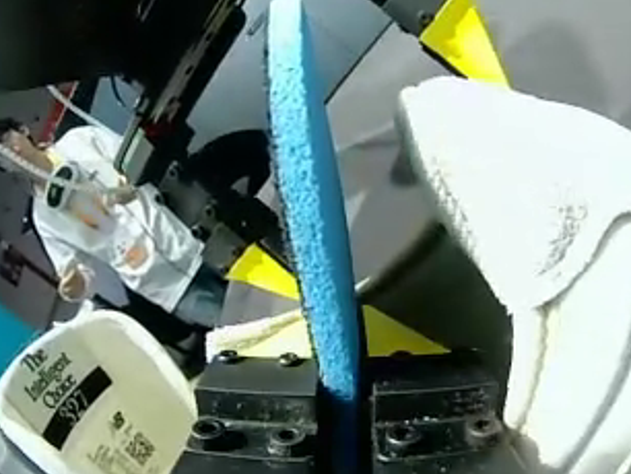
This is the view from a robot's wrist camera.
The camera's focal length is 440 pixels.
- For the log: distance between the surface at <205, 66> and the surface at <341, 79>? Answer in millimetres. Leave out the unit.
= 2519
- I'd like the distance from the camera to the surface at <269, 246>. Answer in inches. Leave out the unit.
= 6.0
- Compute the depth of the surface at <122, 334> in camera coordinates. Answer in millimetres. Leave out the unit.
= 134
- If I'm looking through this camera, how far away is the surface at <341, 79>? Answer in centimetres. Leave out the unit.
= 250.3
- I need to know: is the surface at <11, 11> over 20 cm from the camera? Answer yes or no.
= No.
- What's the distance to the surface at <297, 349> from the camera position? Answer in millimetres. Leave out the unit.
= 99
